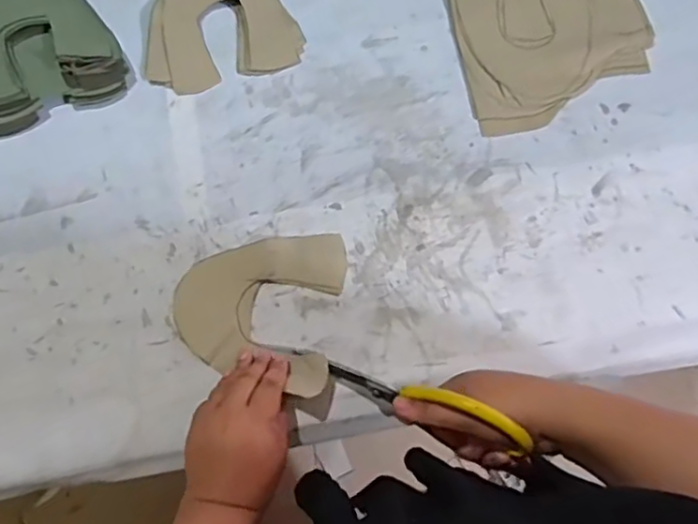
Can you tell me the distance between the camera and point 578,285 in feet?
2.10

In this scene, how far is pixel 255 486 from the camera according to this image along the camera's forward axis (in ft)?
1.60

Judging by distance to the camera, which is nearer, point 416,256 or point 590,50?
point 416,256

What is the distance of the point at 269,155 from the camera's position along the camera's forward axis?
64.4 cm

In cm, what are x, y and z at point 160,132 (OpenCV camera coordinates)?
(-20.4, -14.0, 63.3)

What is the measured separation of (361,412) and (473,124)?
0.33 meters

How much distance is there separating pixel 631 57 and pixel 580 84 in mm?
76

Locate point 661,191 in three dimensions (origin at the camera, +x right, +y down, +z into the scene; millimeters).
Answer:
(326, -76, 680)

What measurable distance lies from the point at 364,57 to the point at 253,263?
0.28 m

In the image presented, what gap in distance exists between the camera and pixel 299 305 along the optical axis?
600 millimetres

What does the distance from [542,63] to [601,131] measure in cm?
9.8

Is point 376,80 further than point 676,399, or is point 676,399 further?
point 676,399

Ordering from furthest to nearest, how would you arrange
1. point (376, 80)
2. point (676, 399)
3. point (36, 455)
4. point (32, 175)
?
point (676, 399), point (376, 80), point (32, 175), point (36, 455)

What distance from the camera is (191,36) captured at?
65.7 centimetres

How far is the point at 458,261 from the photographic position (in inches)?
24.95

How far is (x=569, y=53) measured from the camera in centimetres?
69.5

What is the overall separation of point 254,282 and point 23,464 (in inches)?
10.34

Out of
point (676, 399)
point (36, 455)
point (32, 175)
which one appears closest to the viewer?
point (36, 455)

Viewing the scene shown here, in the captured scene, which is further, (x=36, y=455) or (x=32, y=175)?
(x=32, y=175)

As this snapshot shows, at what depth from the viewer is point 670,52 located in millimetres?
717

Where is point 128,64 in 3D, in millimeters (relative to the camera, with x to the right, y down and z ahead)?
(-248, -223, 647)

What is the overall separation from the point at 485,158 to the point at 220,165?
283mm

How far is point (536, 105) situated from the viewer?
2.237 feet
